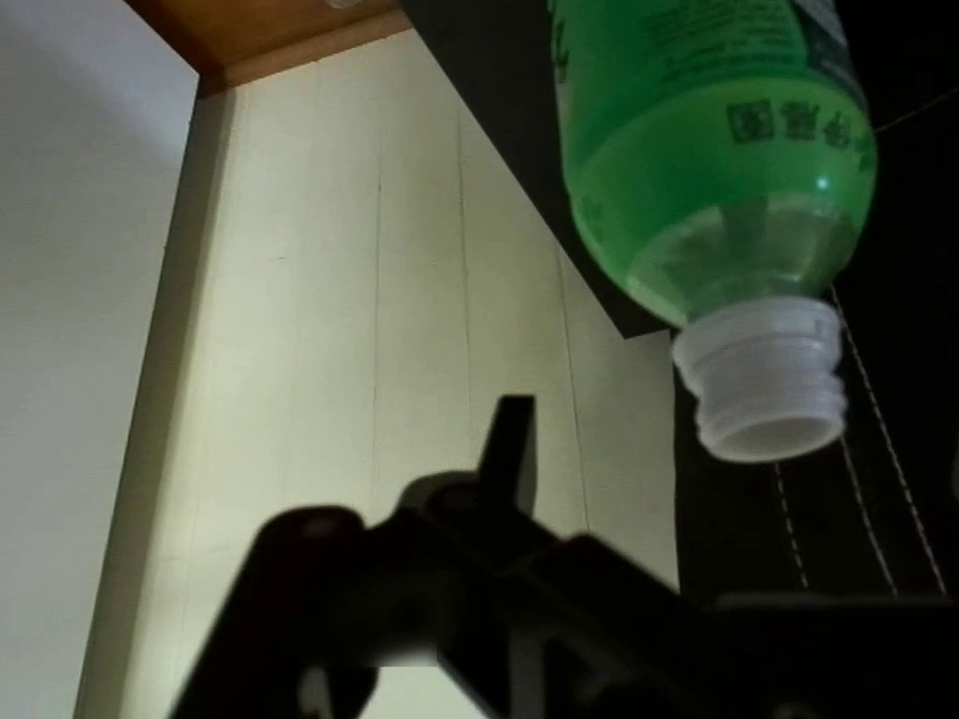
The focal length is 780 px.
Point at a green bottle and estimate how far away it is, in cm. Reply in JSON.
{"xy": [718, 134], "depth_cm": 13.7}
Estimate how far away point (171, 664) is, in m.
0.577
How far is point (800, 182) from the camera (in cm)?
13.9
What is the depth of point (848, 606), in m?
0.096
